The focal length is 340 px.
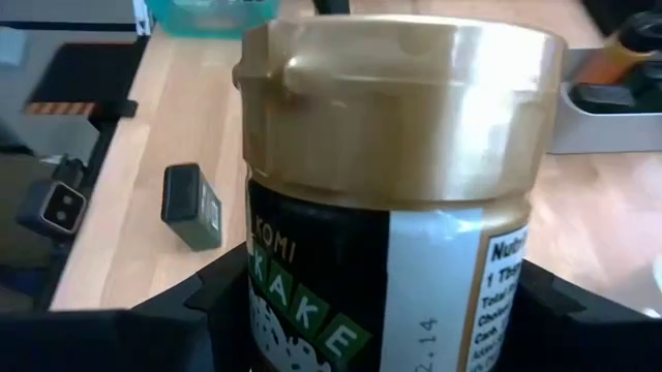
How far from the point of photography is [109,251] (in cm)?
35.1

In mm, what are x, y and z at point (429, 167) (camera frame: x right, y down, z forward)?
(15, -3, 54)

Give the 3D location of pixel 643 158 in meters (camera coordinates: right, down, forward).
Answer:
(0.396, -0.038, 0.424)

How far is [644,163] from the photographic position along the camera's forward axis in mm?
420

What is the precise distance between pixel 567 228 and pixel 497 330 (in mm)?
387

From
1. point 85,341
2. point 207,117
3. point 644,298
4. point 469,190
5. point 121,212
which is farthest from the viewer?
point 207,117

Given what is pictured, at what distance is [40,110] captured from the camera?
4.814 feet

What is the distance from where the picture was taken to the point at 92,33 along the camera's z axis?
69.30 inches

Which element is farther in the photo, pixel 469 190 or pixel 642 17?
pixel 642 17

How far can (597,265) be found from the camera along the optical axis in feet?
1.164

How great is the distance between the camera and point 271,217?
6.3cm

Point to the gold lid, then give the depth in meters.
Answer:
(398, 103), 0.052 meters

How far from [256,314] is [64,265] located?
0.380 meters

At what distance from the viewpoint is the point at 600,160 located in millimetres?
422

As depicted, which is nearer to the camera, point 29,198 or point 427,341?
point 427,341

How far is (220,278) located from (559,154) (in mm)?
477

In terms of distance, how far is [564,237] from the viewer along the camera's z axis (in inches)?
14.57

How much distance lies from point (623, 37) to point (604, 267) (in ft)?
0.883
